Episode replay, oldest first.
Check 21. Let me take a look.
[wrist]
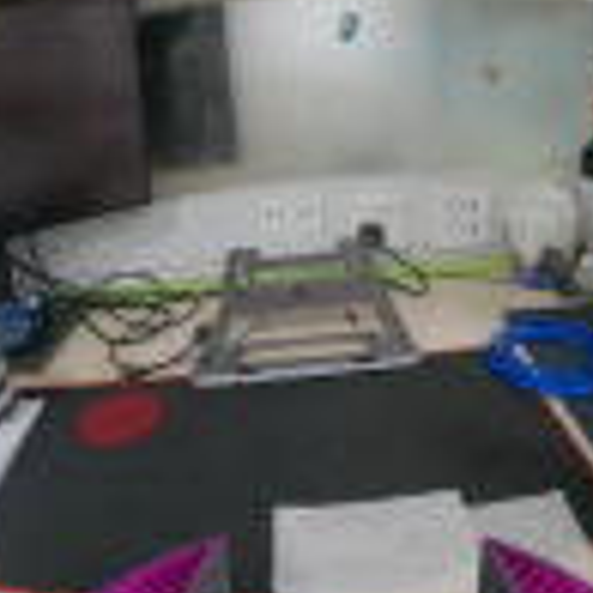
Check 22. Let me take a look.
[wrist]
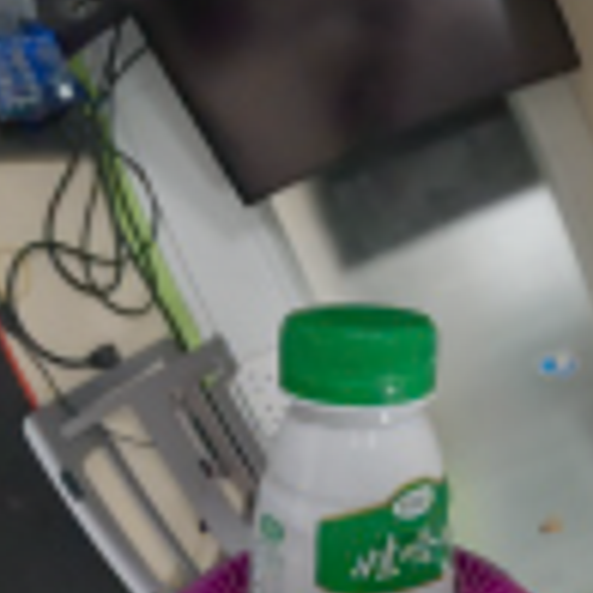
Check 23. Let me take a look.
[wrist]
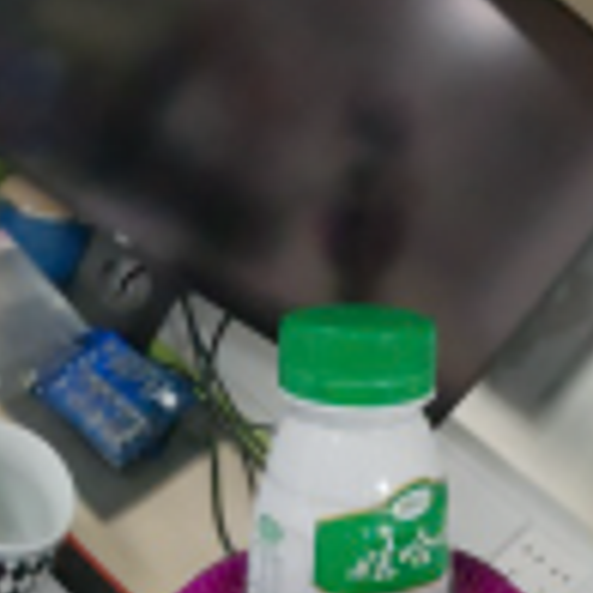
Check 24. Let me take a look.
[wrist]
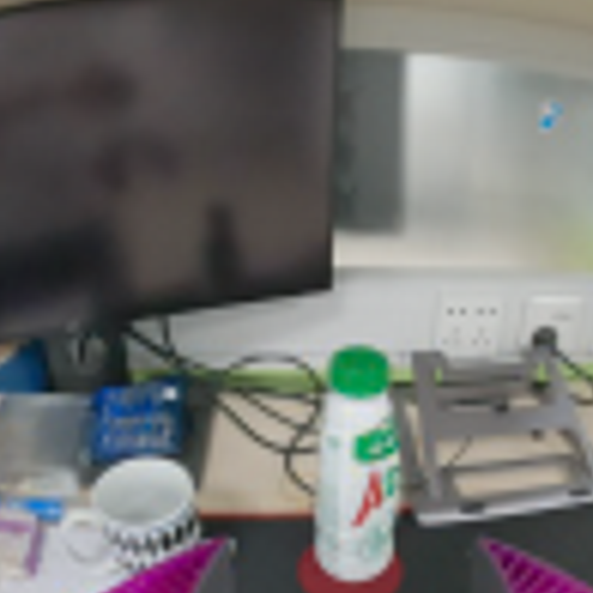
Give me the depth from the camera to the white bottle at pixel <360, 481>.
34.8 centimetres.
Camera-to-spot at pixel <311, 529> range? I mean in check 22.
9.6 centimetres.
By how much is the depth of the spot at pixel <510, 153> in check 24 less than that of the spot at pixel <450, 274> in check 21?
15.3 centimetres.
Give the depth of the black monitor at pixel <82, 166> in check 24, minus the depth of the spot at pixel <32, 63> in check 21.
-8.5 centimetres.
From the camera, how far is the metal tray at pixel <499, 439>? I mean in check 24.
55.5 centimetres.
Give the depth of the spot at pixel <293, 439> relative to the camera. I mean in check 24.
56.5 centimetres.
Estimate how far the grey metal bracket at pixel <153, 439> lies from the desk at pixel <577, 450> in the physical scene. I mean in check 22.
42.9 centimetres.
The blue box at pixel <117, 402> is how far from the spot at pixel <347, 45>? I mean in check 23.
31.0 centimetres.
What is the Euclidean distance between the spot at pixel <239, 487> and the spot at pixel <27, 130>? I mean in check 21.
48.3 centimetres.
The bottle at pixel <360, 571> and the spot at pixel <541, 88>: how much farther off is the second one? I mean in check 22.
33.7 centimetres.
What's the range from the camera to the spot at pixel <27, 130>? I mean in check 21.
56.0 centimetres.
